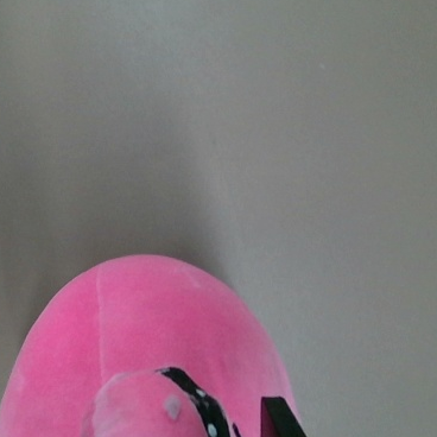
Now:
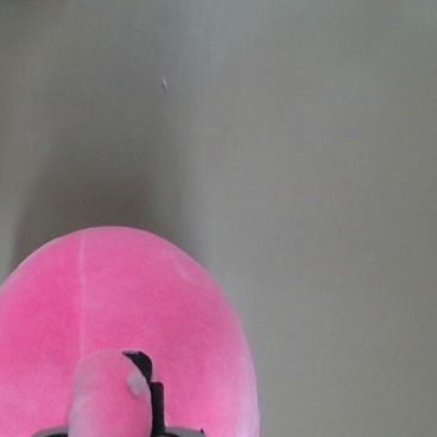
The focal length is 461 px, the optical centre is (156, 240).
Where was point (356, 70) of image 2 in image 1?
out of view
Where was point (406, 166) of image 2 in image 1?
out of view
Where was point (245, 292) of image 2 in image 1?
[301, 134]
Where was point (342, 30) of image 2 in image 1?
out of view
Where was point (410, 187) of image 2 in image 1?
out of view
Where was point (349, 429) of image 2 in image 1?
out of view
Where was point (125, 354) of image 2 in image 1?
moved
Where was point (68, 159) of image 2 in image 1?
[40, 68]
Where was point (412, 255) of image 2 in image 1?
out of view
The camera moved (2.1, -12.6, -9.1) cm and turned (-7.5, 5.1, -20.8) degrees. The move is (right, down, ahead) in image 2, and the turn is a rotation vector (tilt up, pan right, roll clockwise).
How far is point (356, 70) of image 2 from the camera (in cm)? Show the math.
Match in image 1: out of view, so can't triangulate
Depth ≈ 41.7 cm
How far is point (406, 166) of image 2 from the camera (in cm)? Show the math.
Match in image 1: out of view, so can't triangulate
Depth ≈ 41.9 cm
